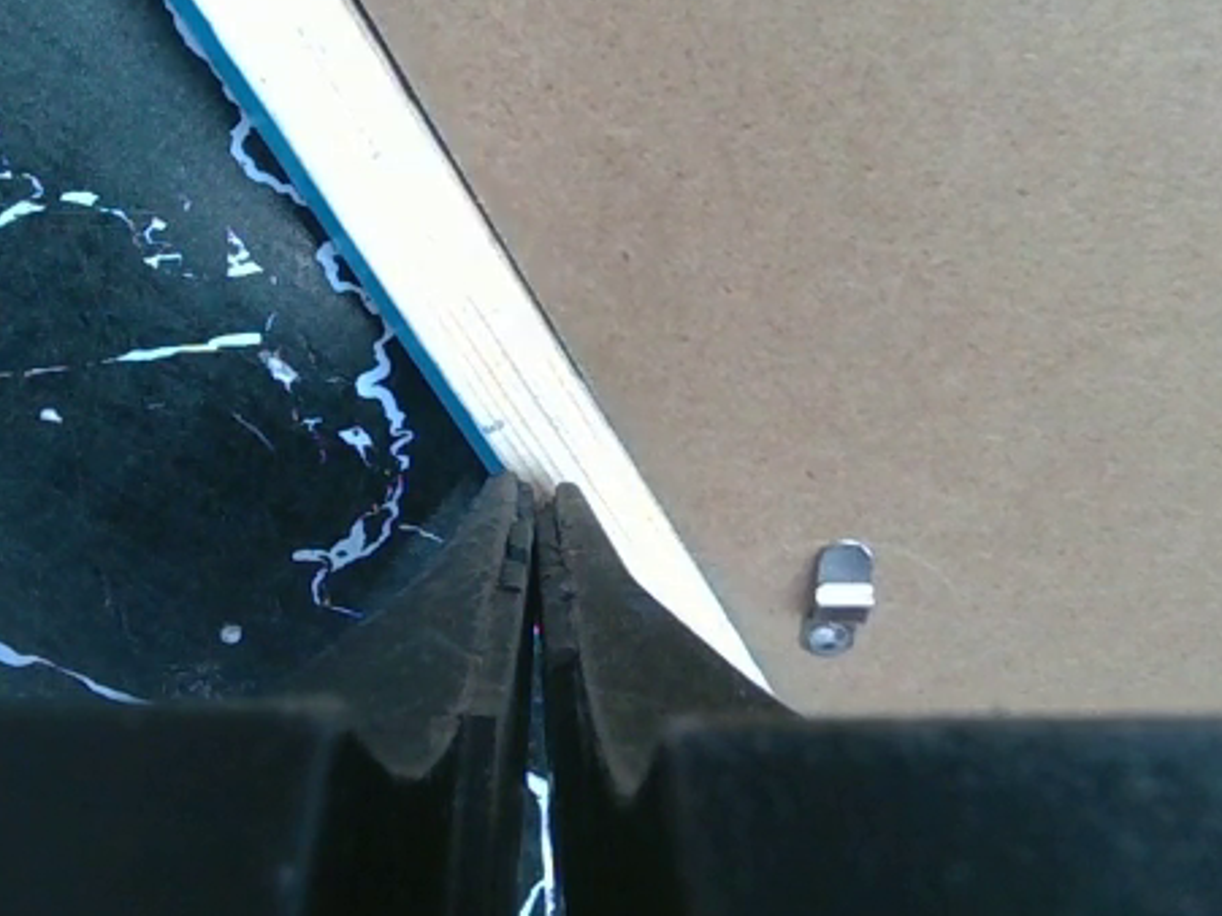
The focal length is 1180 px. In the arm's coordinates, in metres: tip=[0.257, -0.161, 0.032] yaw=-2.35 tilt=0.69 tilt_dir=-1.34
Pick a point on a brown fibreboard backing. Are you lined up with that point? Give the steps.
Brown fibreboard backing: at (1063, 69)
Spot straight below the gripper: (494, 460)
Offset right in the image ≈ 0.078 m
Offset up in the image ≈ 0.052 m
Image right, in the arm's axes = (cos(yaw), sin(yaw)) = (cos(-2.35), sin(-2.35)) = (-0.703, -0.711)
Image up, in the arm's axes = (-sin(yaw), cos(yaw)) = (0.711, -0.703)
Move = offset right × image right + offset up × image up = 0.078 × (-0.703, -0.711) + 0.052 × (0.711, -0.703) = (-0.018, -0.092) m
Goal = tip + move = (0.257, -0.161) + (-0.018, -0.092) = (0.239, -0.253) m
Distance to move = √((-0.018)² + (-0.092)²) = 0.094 m
Lined up (within 0.02 m)? 0.094 ≥ 0.02, so no
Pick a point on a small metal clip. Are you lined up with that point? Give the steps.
Small metal clip: at (846, 562)
Spot straight below the gripper: (494, 460)
Offset right in the image ≈ 0.062 m
Offset up in the image ≈ -0.029 m
Image right, in the arm's axes = (cos(yaw), sin(yaw)) = (cos(-2.35), sin(-2.35)) = (-0.703, -0.711)
Image up, in the arm's axes = (-sin(yaw), cos(yaw)) = (0.711, -0.703)
Move = offset right × image right + offset up × image up = 0.062 × (-0.703, -0.711) + (-0.029) × (0.711, -0.703) = (-0.064, -0.024) m
Goal = tip + move = (0.257, -0.161) + (-0.064, -0.024) = (0.193, -0.185) m
Distance to move = √((-0.064)² + (-0.024)²) = 0.068 m
Lined up (within 0.02 m)? 0.068 ≥ 0.02, so no
